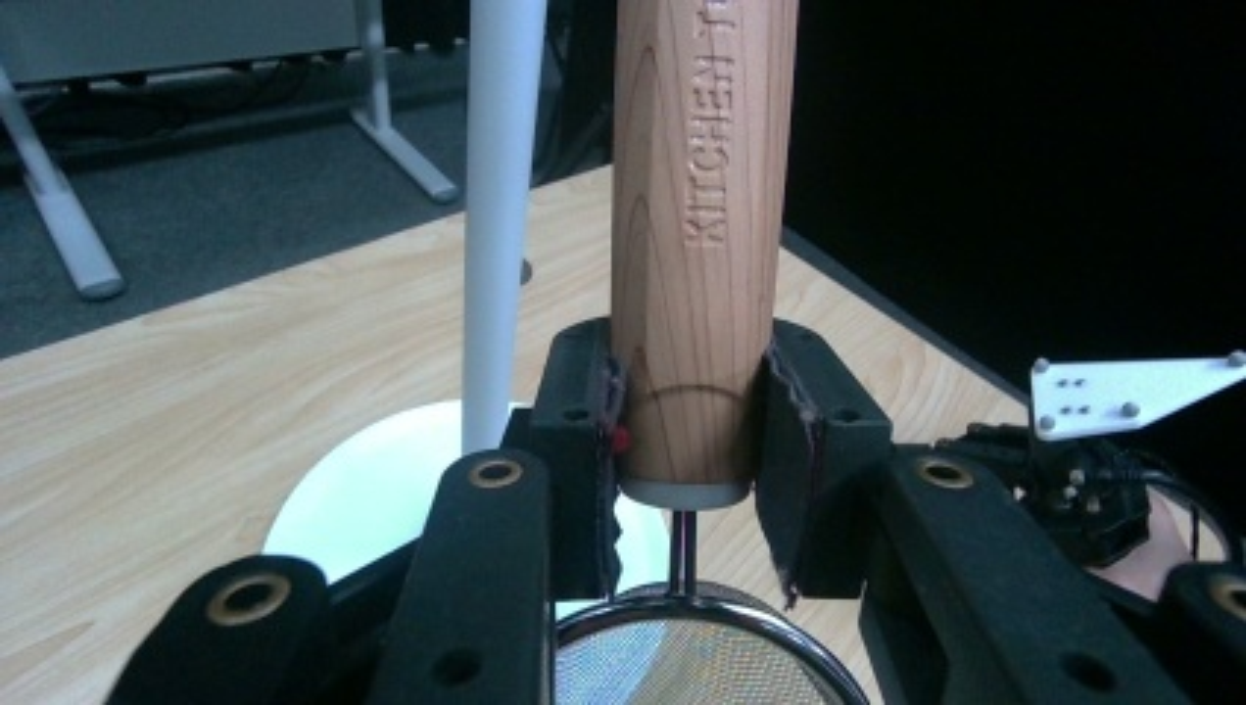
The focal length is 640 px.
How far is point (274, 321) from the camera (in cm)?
43.5
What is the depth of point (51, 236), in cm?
129.7
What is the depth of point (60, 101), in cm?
164.9
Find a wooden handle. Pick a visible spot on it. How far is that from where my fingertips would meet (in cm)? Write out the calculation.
Where the fingertips would meet: at (680, 364), depth ≈ 11.2 cm
Wooden handle: at (703, 71), depth ≈ 8.6 cm
Forward = object depth − fingertip depth = 8.6 − 11.2 = -2.6 cm
Right of the fingertips ≈ 0.1 cm
Down from the fingertips ≈ -4.0 cm
Straight-line distance = √(forward² + right² + down²) = √((-2.6)² + 0.1² + (-4.0)²) = 4.8 cm
